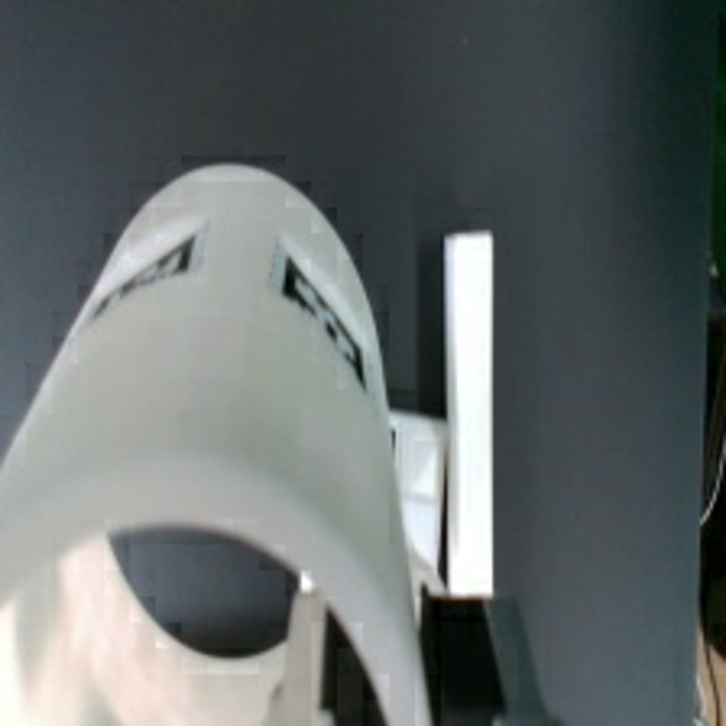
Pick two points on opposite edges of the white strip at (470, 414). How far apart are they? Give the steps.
Actual size ~ 2.4 cm
Edge pixels: (448, 414), (491, 414)
Size in the image = 491 - 448 = 43 px
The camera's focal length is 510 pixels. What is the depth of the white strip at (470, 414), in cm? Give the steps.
Distance from the camera = focal length * actual size / size in the image = 510 * 2.4 / 43 = 28.5 cm
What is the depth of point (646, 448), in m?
0.335
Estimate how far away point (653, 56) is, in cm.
31.8
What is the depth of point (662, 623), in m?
0.344
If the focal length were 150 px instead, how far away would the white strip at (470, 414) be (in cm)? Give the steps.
Distance from the camera = focal length * actual size / size in the image = 150 * 2.4 / 43 = 8.4 cm
